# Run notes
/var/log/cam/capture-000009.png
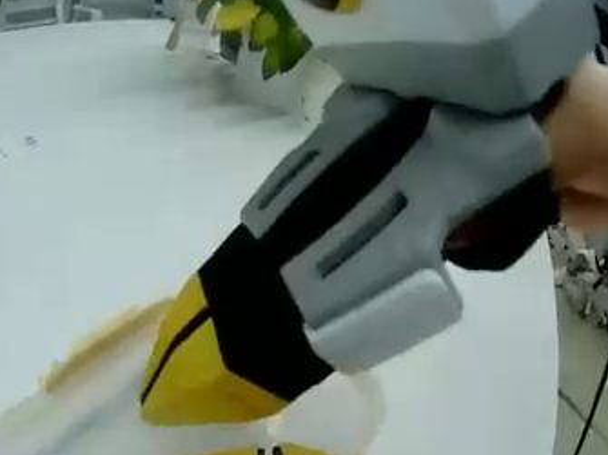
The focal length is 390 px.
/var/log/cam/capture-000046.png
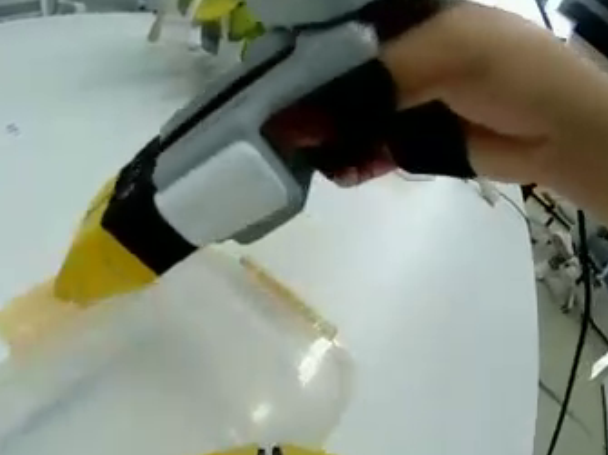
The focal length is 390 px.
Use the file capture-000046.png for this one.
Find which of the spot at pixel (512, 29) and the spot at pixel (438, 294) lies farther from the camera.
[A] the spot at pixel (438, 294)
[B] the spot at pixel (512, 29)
A

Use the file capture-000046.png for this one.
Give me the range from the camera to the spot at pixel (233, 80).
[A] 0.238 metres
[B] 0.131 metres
B

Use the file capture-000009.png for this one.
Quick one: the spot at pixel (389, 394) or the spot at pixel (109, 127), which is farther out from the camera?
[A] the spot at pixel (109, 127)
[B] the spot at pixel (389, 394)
A

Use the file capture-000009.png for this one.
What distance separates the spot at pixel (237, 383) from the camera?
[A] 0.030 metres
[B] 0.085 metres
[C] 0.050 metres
B

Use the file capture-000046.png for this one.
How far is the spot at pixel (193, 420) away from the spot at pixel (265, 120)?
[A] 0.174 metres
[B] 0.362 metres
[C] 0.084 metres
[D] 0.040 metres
A

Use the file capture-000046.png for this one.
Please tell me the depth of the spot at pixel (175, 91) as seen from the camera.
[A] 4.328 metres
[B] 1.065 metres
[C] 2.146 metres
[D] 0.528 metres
D

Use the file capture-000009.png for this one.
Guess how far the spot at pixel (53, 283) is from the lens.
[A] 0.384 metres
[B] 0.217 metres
B

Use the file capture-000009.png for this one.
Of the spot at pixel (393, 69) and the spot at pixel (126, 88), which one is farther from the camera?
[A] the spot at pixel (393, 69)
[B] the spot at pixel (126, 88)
B

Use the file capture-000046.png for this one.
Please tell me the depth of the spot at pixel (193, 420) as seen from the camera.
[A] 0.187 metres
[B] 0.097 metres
A

